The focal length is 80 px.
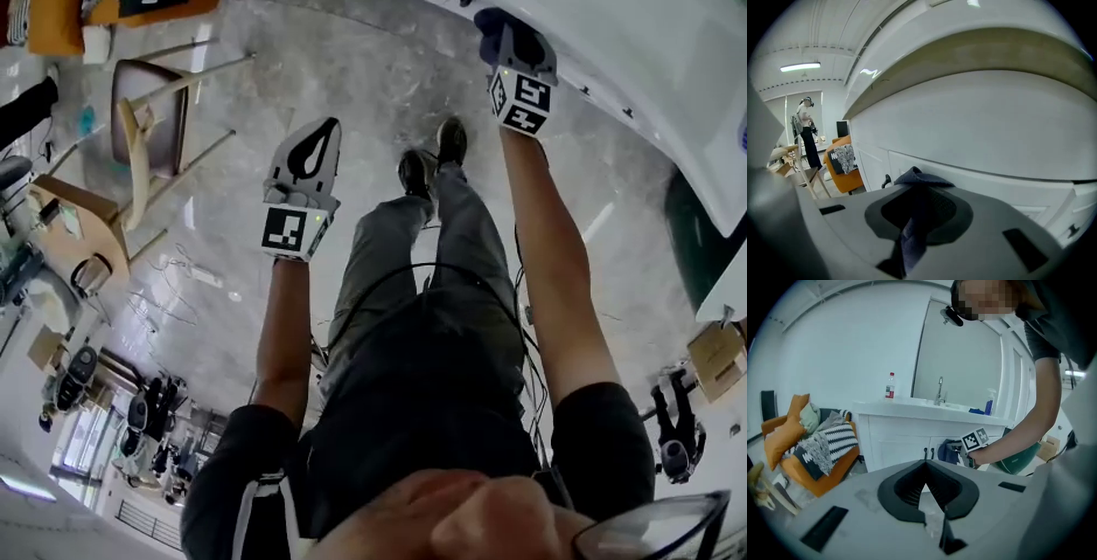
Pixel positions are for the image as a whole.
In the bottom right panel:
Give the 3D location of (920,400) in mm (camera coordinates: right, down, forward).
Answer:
(-29, -180, 765)

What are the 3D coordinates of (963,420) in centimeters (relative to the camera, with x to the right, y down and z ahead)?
(18.7, 0.3, 36.4)

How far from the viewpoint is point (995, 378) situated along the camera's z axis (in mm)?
1098

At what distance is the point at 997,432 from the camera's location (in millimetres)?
507

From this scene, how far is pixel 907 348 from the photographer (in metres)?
0.64

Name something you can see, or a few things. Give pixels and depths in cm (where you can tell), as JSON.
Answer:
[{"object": "orange armchair", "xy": [825, 484]}, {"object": "bottle", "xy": [889, 385], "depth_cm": 55.3}, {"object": "faucet", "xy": [940, 391]}, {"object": "cabinet", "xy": [895, 438], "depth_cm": 36.9}, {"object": "green bin", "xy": [1020, 455]}]

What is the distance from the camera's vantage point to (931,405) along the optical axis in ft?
2.53

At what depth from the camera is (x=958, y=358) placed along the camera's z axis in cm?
90.9

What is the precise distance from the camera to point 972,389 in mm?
1067

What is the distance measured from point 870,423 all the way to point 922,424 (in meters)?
0.23

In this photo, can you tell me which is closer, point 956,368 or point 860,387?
point 860,387

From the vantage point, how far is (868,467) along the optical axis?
0.38 metres

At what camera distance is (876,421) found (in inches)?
13.02

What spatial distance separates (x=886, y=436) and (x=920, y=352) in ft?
3.32

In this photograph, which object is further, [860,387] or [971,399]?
[971,399]

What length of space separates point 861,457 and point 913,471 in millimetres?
1157

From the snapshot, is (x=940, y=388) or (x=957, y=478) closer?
(x=957, y=478)

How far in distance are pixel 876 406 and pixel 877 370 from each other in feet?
2.01
